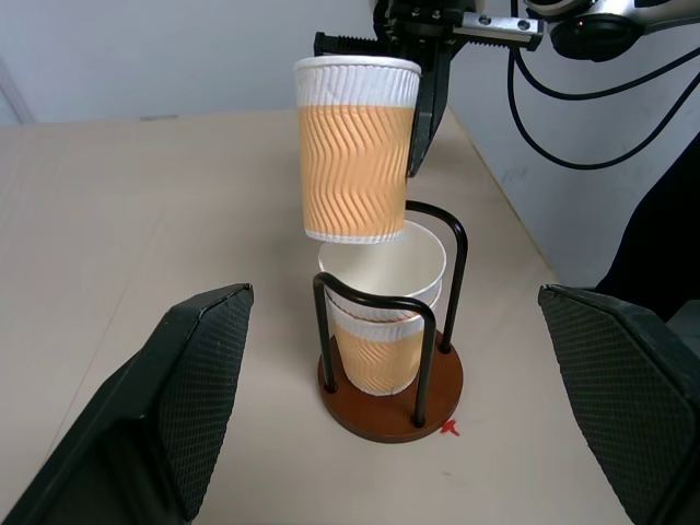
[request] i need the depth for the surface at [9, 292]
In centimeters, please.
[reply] 41.6
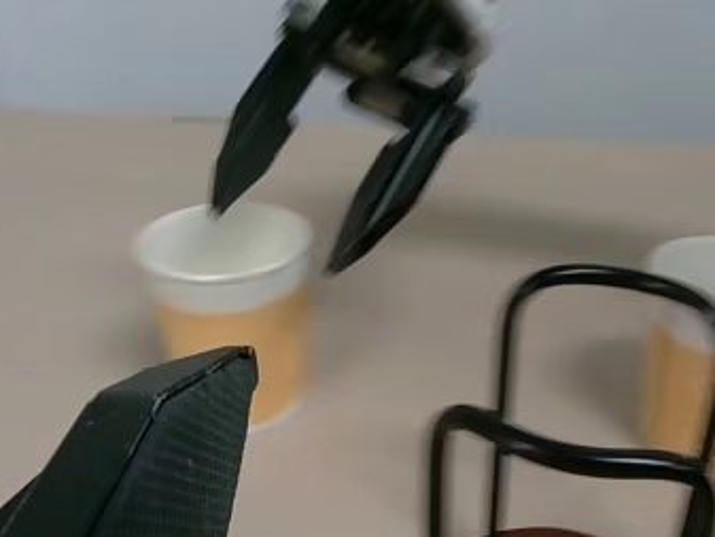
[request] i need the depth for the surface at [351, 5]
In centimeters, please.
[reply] 31.2
